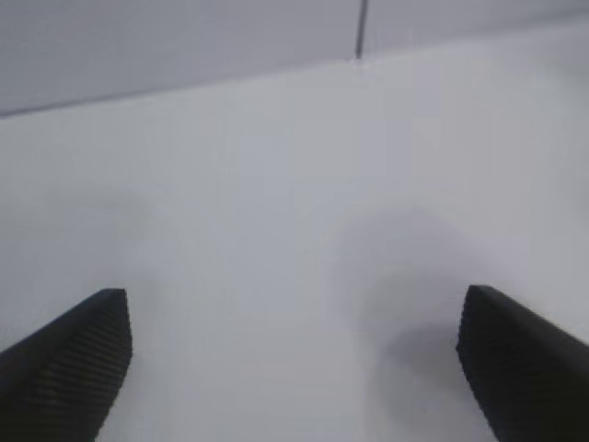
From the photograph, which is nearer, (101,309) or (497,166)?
(101,309)

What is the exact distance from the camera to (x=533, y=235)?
0.34 m

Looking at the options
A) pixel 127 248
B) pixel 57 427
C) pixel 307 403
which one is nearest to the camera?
pixel 57 427

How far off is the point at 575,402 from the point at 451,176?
0.30 meters

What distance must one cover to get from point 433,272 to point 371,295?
4.7 centimetres

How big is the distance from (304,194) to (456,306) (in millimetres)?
131

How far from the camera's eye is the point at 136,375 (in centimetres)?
29.1

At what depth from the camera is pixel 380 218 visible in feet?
1.13

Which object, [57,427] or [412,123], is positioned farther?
[412,123]

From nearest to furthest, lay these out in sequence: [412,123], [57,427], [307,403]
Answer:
[57,427] → [307,403] → [412,123]

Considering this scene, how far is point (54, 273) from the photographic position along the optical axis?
31.9 centimetres

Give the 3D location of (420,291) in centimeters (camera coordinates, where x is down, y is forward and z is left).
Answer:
(5.6, 32.0, -8.0)

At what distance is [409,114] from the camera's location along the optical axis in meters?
0.40

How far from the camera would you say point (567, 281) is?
1.069 ft

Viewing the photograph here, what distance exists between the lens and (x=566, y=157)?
14.58 inches

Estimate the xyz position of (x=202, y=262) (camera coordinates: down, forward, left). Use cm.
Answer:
(3.8, 32.6, 6.7)

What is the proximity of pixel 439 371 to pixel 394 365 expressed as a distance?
0.092ft

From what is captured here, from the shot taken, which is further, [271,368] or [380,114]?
[380,114]

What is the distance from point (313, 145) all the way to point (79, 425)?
0.998 feet

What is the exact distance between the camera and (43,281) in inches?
12.47

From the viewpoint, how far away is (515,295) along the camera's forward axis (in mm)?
321

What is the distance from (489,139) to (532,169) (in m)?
0.04

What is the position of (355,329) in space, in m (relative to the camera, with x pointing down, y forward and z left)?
(0.078, 0.308, -0.036)
